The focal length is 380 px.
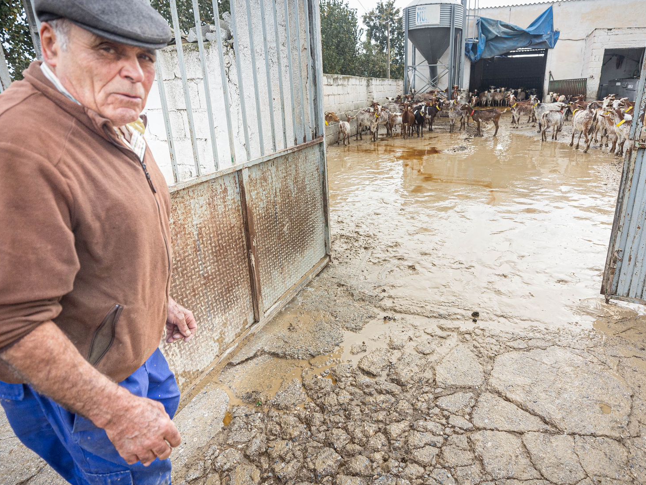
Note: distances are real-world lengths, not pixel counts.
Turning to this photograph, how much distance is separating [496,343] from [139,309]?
2755mm

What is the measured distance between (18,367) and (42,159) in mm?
527

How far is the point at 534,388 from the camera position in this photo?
259 centimetres

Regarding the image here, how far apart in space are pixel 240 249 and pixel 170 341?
4.43 feet

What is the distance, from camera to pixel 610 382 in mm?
2550

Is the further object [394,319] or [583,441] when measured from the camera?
[394,319]

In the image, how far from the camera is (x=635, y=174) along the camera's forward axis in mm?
2874

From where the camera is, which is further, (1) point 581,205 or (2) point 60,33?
(1) point 581,205

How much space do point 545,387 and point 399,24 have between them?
3648 centimetres

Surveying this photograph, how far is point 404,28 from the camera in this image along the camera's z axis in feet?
65.4

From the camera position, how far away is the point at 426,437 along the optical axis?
2.34 m

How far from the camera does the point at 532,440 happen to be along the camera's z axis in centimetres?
224

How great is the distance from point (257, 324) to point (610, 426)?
2.68 meters

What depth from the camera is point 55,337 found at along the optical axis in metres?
1.11

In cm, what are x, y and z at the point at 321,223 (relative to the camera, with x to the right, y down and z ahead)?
(1, -22, 441)

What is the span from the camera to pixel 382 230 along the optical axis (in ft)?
18.5

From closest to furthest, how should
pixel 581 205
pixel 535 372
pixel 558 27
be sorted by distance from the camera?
pixel 535 372, pixel 581 205, pixel 558 27

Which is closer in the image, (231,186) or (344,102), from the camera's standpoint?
(231,186)

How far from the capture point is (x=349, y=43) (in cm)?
2308

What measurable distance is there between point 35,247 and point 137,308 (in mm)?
385

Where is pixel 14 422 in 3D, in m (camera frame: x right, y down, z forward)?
(-1.03, 0.60, 1.46)

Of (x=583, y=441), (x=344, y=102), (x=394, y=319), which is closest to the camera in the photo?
(x=583, y=441)

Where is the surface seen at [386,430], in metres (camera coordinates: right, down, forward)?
(0.41, 1.17, 2.43)
